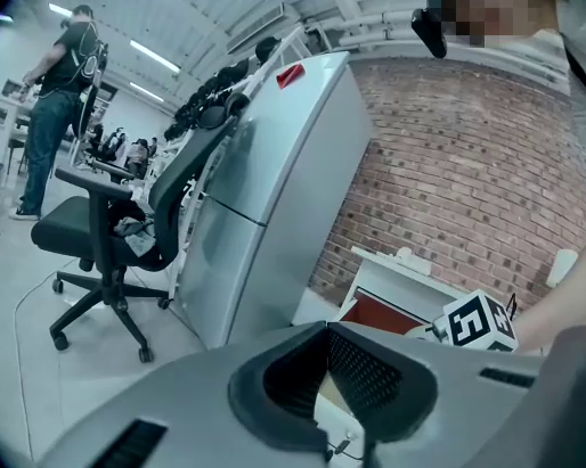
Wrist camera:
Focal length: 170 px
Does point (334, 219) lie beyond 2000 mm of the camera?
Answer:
no
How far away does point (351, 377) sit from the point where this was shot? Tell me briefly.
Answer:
The range from the camera to point (351, 377) is 7.3 cm.
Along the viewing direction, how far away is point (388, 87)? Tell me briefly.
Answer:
The distance between the lens and point (388, 87) is 98.4 cm.
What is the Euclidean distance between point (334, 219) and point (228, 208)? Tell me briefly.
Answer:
The segment joining point (334, 219) and point (228, 208) has a length of 58.1 cm.
